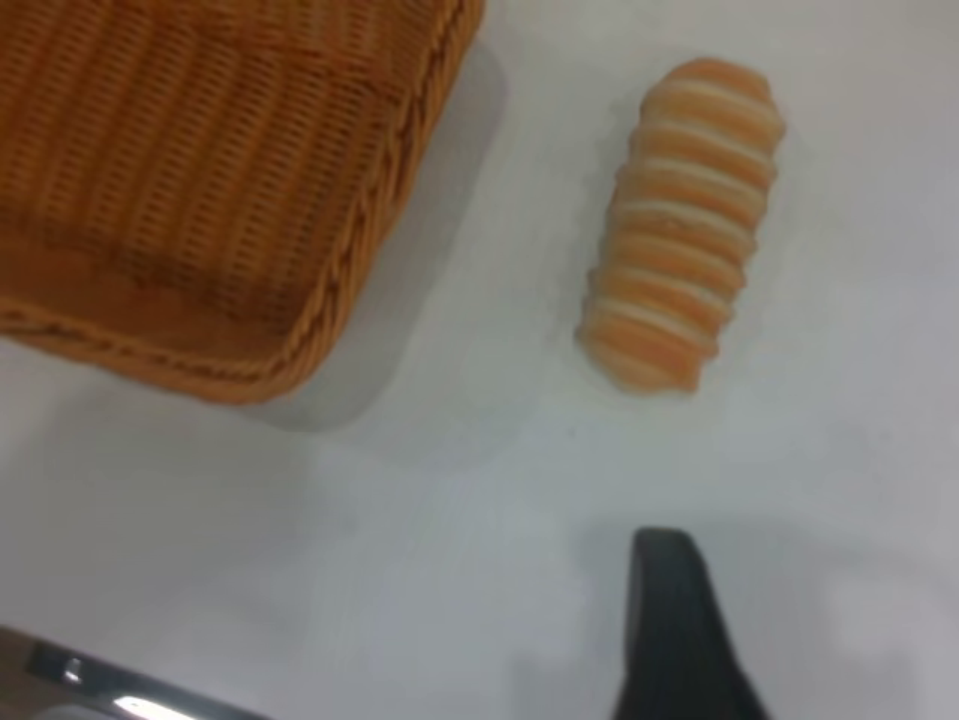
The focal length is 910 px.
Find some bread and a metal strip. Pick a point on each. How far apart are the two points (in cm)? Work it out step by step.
Bread: at (681, 225), depth ≈ 37.1 cm
Metal strip: at (89, 681), depth ≈ 39.1 cm
Offset across the image ≈ 31.3 cm
Depth offset = 39.1 − 37.1 = 2.0 cm
Distance = √(offset across the image² + depth offset²) = √(31.3² + 2.0²) = 31.4 cm
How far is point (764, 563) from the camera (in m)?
0.38
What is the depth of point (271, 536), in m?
0.40
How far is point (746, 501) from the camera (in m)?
0.39
